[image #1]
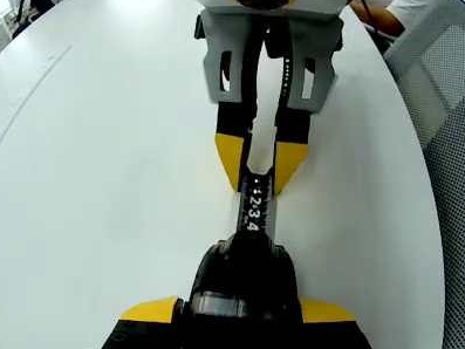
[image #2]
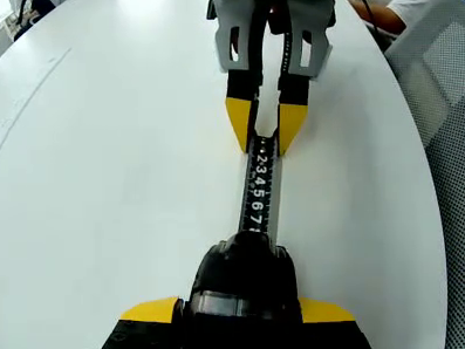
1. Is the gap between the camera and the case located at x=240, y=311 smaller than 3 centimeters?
No.
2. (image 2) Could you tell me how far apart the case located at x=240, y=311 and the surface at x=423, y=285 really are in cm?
~18 centimeters.
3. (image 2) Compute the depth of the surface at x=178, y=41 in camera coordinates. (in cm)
~34 centimeters.
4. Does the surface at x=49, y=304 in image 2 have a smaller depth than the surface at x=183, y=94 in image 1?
Yes.
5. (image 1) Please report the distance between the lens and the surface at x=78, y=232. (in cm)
~20 centimeters.
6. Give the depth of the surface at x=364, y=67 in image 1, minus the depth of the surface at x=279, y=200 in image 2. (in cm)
9 centimeters.
